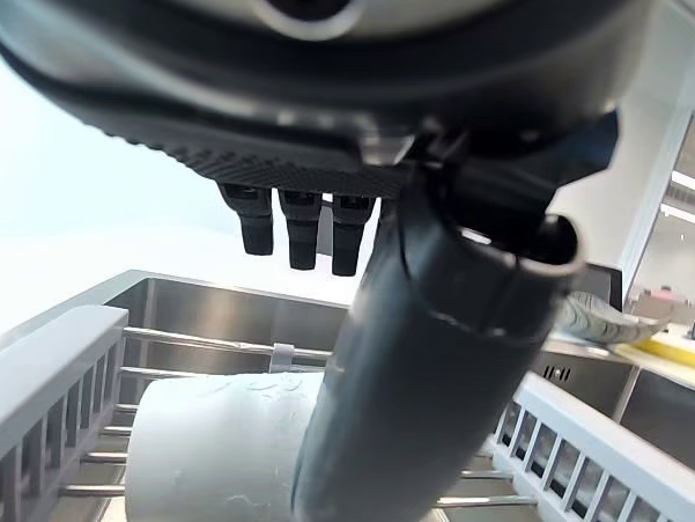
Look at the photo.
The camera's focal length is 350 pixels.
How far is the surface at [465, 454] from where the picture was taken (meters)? Around 0.068m
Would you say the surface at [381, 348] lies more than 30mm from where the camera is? Yes
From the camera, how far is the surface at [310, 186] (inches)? Around 3.4in
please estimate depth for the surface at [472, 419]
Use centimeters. Around 6.4cm
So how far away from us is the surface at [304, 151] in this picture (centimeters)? Around 6.2cm
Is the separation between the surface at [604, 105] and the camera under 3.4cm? No
